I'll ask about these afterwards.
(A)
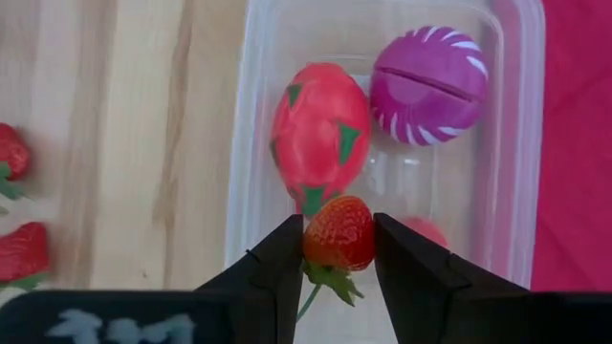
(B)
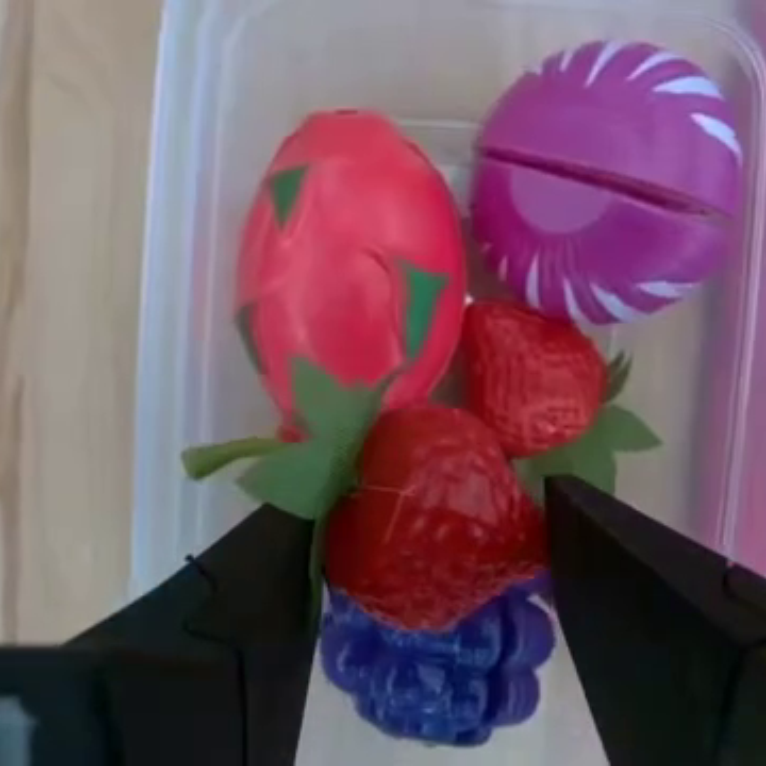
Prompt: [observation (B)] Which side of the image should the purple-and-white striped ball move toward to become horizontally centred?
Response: left

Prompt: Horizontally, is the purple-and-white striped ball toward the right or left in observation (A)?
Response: right

